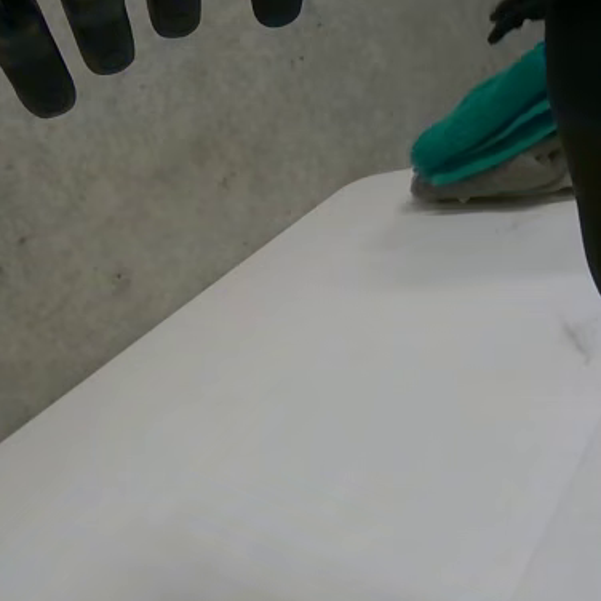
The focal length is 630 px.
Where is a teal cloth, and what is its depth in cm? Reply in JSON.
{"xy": [502, 117], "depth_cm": 58.6}
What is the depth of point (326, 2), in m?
1.007
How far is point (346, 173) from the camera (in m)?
1.018
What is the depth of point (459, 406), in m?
0.390
